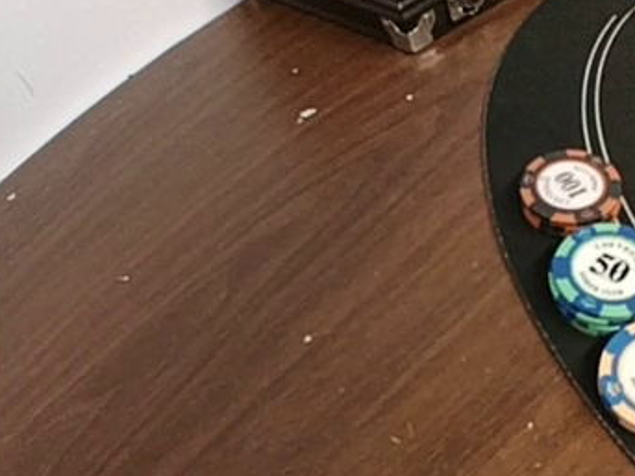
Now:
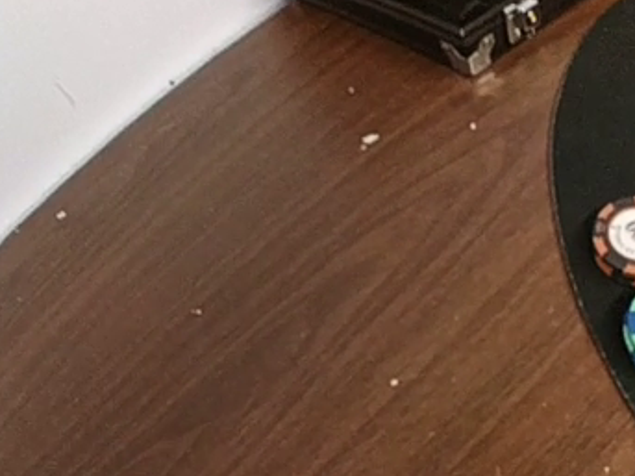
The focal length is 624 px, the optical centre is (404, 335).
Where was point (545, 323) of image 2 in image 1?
[468, 276]
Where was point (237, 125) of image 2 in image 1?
[184, 107]
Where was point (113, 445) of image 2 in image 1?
[32, 409]
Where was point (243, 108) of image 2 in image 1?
[191, 92]
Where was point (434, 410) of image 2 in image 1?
[346, 365]
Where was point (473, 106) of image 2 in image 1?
[411, 80]
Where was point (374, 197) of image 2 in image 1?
[305, 164]
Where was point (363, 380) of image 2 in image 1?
[277, 338]
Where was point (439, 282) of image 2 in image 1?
[362, 241]
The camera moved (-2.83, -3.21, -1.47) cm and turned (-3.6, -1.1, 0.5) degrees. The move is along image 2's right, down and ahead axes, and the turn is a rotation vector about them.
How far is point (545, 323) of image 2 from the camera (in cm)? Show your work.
Match in image 1: (468, 276)
Lens distortion: small
Without the rotation = (468, 276) rotated by (3.6, 1.1, -0.5) degrees = (480, 235)
Shift in y = 235 - 323 = -88 px
Pixels from centre = 235 - 335 = -100 px
Depth = (focal length · move down - pixels from centre · move ahead) / shift = (624 · (-3.21) - (-100) · (-1.47)) / (-88) = (-2003.04 - 147) / (-88) = -2150.04 / (-88) = 24.4 cm
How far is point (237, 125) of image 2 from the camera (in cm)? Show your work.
Match in image 1: (184, 107)
Lens distortion: too large to triangulate
Depth by eye ≈ 35.8 cm
